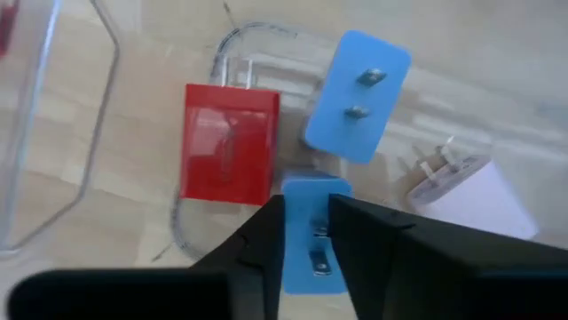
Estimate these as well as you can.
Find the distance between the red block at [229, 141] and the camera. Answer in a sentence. The range from the camera to the red block at [229, 141] is 5.2 in.
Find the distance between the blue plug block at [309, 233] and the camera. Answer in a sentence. The range from the camera to the blue plug block at [309, 233] is 4.1 in.
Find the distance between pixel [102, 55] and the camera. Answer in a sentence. The range from the camera to pixel [102, 55] is 6.5 in.
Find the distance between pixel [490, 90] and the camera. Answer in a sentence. The range from the camera to pixel [490, 90] is 6.6 in.
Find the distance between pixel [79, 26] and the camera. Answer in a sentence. The range from the camera to pixel [79, 26] is 6.4 in.
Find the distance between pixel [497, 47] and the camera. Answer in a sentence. The range from the camera to pixel [497, 47] is 6.5 in.
